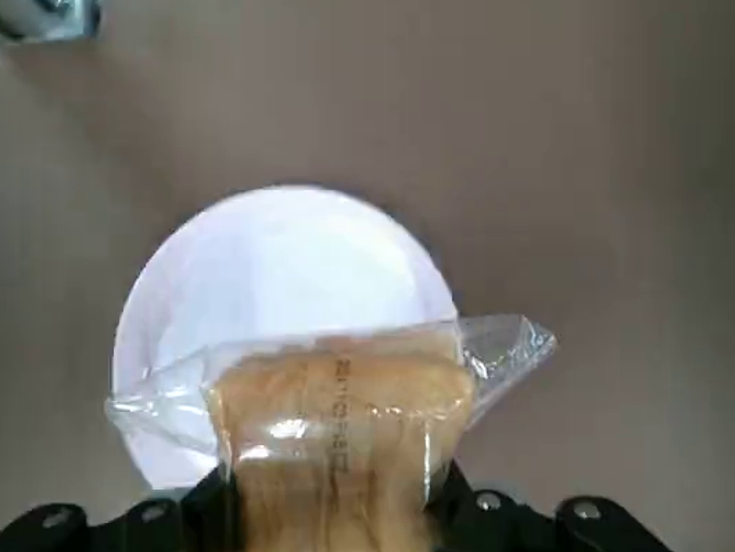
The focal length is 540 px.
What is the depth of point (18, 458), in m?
0.293
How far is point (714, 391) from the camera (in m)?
0.280
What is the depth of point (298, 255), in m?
0.295
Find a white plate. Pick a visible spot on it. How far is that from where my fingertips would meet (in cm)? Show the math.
Where the fingertips would meet: at (346, 447), depth ≈ 15.6 cm
White plate: at (284, 272), depth ≈ 29.5 cm
Forward = object depth − fingertip depth = 29.5 − 15.6 = 13.9 cm
Right of the fingertips ≈ -4.1 cm
Down from the fingertips ≈ -4.7 cm
Straight-line distance = √(forward² + right² + down²) = √(13.9² + (-4.1)² + (-4.7)²) = 15.2 cm
